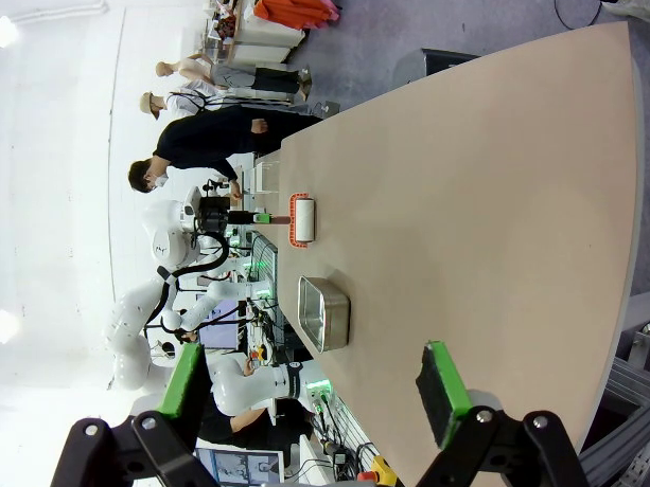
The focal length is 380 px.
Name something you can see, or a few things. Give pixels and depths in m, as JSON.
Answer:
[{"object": "table", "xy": [489, 202], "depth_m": 0.373}]

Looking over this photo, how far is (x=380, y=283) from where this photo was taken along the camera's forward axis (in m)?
0.613

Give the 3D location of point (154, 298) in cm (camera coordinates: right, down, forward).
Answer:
(-47.5, 15.1, 99.0)

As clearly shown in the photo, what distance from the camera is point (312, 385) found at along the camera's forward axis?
3.930ft

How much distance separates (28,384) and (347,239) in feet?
19.202

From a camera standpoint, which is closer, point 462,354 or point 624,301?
point 624,301

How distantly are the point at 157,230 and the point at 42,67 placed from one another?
4.865m

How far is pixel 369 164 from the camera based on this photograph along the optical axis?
0.642m

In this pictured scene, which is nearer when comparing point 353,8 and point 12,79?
point 353,8

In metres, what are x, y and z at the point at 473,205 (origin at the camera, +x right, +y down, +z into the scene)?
(0.162, -0.042, 0.398)

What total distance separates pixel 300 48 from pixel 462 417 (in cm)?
483.9

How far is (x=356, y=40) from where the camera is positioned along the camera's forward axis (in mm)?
2727

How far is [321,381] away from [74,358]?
482.5 centimetres

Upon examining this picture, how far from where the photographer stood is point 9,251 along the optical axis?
12.677 feet

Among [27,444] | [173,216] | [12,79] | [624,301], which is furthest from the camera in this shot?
[12,79]

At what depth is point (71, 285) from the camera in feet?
14.105

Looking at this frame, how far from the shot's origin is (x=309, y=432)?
5.103ft

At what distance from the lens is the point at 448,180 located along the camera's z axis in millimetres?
439
